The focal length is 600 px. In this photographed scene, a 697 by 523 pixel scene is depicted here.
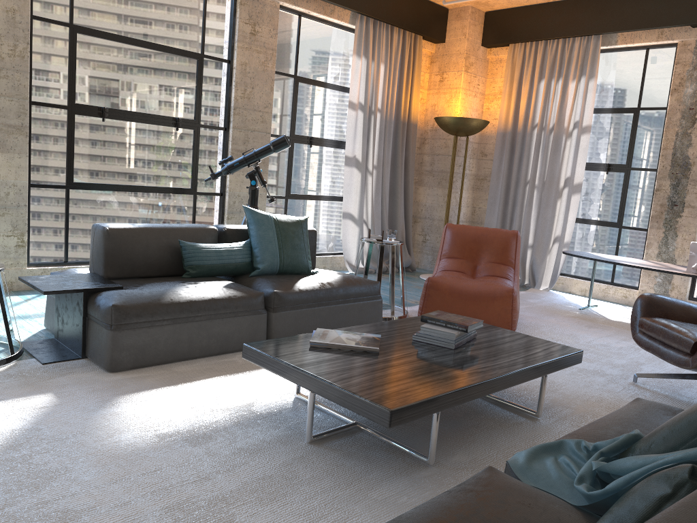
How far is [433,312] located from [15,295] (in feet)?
10.6

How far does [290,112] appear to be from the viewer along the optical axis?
6282 mm

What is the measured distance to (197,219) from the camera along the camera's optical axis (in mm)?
5731

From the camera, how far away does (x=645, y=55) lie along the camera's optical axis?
628 cm

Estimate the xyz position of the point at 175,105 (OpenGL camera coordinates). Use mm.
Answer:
(-1542, 1390, -5395)

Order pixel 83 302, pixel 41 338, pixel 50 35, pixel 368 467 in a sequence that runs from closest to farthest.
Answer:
pixel 368 467
pixel 83 302
pixel 41 338
pixel 50 35

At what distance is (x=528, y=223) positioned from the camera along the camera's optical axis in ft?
22.7

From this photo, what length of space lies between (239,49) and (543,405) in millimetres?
4304

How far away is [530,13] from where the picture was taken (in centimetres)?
690

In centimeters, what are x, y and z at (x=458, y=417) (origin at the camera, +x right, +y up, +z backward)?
(52, -74, -287)

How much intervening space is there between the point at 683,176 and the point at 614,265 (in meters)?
1.14

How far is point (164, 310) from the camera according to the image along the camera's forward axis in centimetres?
323

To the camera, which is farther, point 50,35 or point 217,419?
point 50,35

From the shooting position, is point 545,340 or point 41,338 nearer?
point 545,340

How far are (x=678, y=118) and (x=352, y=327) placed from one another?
4660 millimetres

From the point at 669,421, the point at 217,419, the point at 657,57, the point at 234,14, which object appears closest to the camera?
the point at 669,421

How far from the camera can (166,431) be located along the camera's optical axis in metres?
2.48

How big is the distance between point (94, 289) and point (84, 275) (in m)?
0.36

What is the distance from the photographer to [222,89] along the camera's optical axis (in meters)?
5.69

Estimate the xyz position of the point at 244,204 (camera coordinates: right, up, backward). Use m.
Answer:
(-1.03, 0.56, -5.99)

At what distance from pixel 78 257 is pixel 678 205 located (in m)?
5.66

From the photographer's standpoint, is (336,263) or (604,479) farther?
(336,263)

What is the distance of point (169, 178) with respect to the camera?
5464 mm
